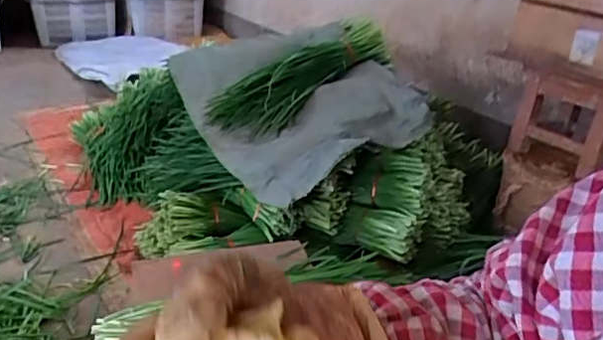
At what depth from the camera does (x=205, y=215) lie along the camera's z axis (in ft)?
3.972

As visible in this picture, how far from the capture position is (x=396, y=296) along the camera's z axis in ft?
0.976

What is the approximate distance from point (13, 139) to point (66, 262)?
694 mm

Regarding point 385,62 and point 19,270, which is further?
point 385,62

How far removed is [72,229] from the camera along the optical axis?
1.358 m

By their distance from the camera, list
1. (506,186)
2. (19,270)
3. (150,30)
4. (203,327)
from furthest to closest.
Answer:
(150,30) > (506,186) > (19,270) > (203,327)

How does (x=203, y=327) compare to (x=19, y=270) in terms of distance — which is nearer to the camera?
(x=203, y=327)

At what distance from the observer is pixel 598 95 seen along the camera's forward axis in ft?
4.042

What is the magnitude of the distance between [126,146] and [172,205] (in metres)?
0.371

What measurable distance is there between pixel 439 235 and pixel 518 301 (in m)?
1.015

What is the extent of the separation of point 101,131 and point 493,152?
45.56 inches

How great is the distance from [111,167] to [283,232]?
0.570m

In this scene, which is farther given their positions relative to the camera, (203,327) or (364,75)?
(364,75)

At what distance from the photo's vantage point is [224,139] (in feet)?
4.210

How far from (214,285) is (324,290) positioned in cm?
8.9

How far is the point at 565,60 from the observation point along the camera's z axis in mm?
1287

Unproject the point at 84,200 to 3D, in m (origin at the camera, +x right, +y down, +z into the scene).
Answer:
(-0.572, 0.080, 1.477)

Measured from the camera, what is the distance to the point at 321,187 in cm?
117.4

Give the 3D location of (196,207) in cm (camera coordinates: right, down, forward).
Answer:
(-22.6, 8.0, 120.4)

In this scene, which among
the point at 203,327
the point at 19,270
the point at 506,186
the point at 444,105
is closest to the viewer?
the point at 203,327

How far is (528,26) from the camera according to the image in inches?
51.98

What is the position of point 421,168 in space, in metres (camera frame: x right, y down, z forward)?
(0.259, -0.003, 1.220)

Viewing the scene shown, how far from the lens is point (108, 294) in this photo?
115.4cm
